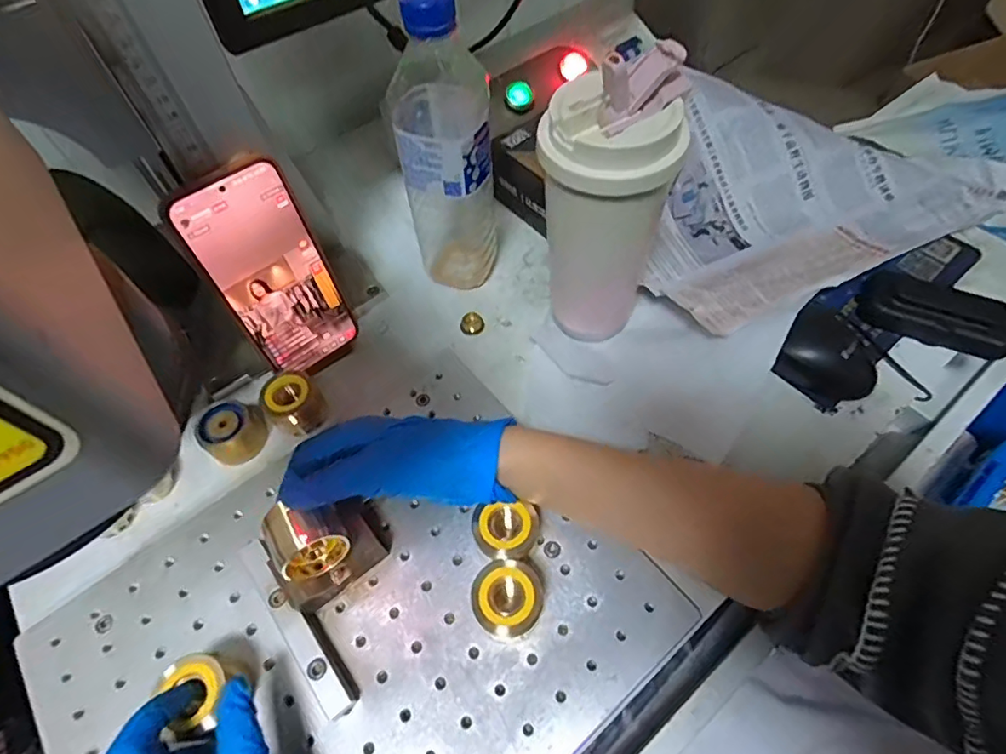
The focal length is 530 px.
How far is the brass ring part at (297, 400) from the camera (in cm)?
40.2
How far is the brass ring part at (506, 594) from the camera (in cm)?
31.7
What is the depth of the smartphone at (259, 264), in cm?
38.1
